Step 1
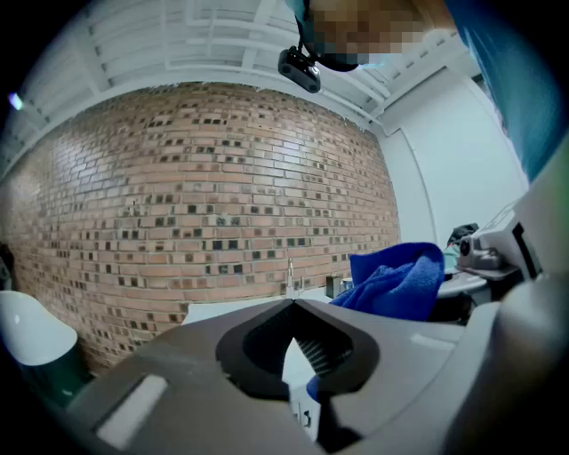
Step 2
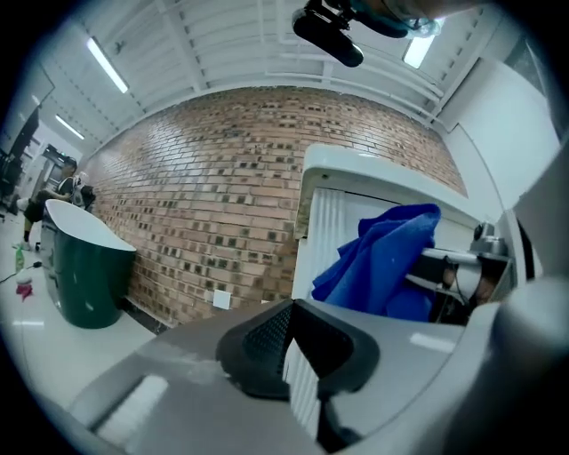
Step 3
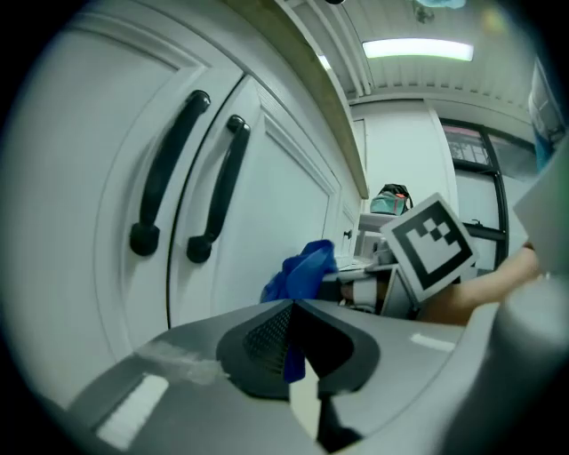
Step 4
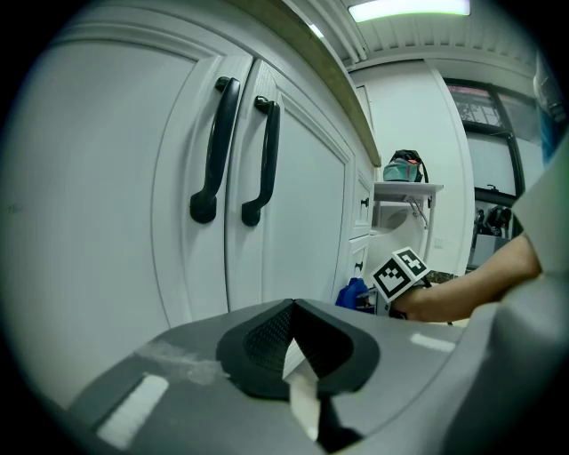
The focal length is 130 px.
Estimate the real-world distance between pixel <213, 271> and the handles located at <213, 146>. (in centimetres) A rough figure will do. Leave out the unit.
9
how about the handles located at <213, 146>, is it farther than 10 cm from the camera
No.
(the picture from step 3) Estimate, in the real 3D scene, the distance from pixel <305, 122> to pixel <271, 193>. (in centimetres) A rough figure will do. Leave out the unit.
14
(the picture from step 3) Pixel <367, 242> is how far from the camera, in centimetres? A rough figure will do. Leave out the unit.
116
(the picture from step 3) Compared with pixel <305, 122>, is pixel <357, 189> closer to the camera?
No.
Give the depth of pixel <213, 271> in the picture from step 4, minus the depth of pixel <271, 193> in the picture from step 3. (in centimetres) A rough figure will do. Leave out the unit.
-5
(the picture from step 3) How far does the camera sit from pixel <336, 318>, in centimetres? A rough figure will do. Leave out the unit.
7
